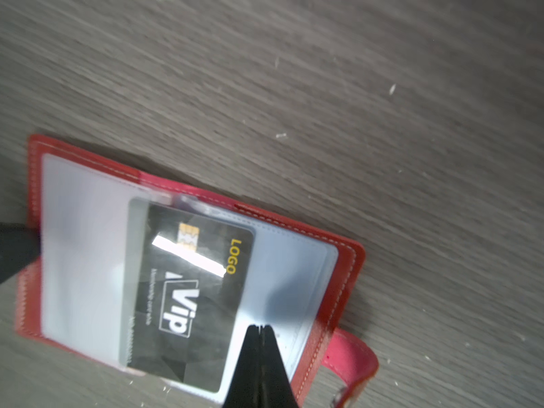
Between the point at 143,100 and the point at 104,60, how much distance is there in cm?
2.1

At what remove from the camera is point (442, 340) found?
0.336 ft

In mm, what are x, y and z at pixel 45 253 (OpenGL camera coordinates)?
(-109, -22, -107)

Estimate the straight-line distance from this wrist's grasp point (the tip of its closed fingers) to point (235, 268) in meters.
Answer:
0.03

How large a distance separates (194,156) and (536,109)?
0.12 metres

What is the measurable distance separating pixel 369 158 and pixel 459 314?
74 mm

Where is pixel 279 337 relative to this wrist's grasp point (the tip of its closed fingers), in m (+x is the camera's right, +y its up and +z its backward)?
(0.005, -0.006, -0.010)

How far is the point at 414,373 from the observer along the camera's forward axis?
109 millimetres

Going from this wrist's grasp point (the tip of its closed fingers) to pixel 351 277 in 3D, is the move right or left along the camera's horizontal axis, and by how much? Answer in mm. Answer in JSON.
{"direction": "right", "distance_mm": 36}

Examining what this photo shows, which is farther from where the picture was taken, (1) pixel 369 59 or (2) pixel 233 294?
(2) pixel 233 294

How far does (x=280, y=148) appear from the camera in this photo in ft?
0.30

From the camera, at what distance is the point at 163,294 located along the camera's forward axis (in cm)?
10.5

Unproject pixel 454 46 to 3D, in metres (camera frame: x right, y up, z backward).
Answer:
(0.060, 0.049, -0.077)

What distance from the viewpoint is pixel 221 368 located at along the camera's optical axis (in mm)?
113

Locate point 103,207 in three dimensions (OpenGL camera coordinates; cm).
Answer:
(-7.5, -0.1, -10.0)

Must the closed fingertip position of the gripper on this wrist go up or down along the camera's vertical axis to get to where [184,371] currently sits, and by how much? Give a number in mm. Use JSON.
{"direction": "down", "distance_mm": 28}

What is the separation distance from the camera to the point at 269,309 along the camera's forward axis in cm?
10.3

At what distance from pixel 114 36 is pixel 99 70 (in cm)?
1.4

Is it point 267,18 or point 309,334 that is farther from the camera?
point 309,334

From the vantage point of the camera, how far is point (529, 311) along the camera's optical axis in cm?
9.4

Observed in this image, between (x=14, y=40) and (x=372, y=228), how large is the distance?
0.549ft

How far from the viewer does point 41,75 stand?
9.6 centimetres

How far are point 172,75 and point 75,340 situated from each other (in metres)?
0.13

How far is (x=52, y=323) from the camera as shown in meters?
0.12

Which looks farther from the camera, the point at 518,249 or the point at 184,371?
the point at 184,371
